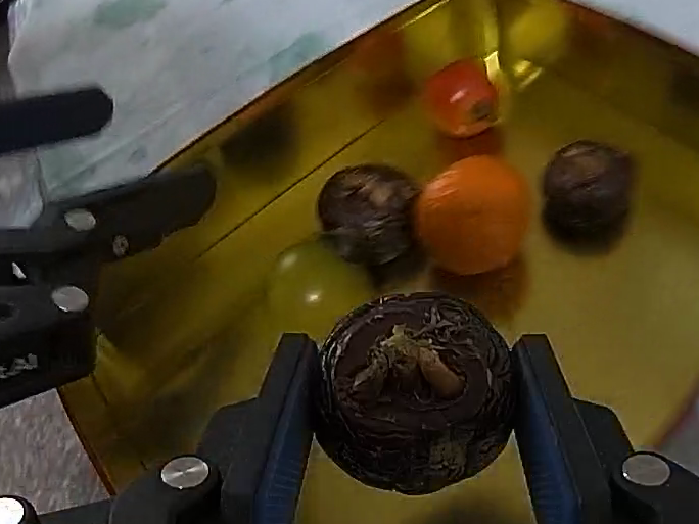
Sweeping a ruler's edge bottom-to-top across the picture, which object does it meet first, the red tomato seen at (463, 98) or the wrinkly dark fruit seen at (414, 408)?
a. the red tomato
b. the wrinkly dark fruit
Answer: b. the wrinkly dark fruit
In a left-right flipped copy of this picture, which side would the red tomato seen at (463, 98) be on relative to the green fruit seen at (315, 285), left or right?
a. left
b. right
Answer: a. left
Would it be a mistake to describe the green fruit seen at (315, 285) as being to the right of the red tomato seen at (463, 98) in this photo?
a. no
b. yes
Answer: b. yes
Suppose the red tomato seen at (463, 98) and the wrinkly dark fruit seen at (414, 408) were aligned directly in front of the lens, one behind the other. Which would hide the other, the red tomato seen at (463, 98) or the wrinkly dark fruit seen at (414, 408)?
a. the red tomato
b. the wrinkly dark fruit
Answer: b. the wrinkly dark fruit
